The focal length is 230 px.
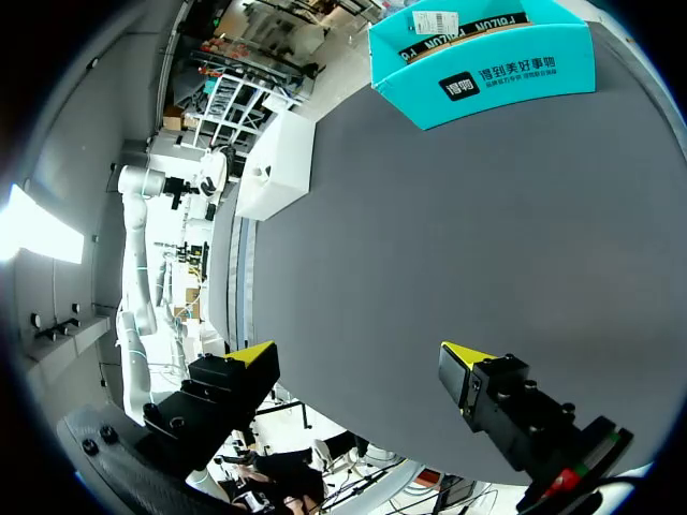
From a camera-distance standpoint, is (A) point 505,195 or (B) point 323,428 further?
(B) point 323,428

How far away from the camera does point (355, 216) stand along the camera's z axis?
0.515 m

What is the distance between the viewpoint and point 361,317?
0.478 meters

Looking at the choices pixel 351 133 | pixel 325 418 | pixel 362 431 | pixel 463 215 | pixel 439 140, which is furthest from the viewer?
pixel 325 418

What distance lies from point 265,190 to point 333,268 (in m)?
0.338

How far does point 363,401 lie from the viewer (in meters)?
0.449

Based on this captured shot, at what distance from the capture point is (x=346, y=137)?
22.60 inches

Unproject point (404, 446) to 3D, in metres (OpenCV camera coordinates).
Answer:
(0.094, 0.388, 0.355)

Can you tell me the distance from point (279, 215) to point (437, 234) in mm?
648

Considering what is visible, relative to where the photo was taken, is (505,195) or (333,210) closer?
(505,195)

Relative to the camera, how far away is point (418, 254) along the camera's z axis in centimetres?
39.3

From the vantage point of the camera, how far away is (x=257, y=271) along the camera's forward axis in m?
0.955

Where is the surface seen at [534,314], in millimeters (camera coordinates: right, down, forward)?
(246, 72, 243)

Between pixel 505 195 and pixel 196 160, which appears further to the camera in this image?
pixel 196 160

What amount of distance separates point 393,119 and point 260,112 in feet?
14.497

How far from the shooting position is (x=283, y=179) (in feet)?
2.010

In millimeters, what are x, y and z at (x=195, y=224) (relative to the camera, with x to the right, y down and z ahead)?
(-2850, -682, 3132)

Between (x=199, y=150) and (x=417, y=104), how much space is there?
5.449 meters

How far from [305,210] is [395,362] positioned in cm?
51.2

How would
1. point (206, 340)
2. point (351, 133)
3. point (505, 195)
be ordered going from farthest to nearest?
point (206, 340)
point (351, 133)
point (505, 195)

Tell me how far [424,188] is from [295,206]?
0.486 m

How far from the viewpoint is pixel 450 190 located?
0.353 m

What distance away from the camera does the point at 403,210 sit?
0.423 meters
